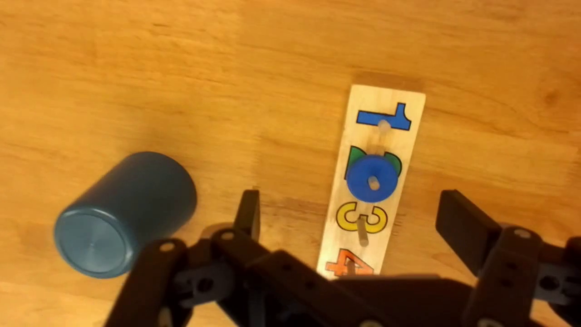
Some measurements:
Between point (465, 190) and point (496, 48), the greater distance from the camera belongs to point (465, 190).
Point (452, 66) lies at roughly 9.4 inches from the camera.
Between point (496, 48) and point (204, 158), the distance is 9.2 inches.
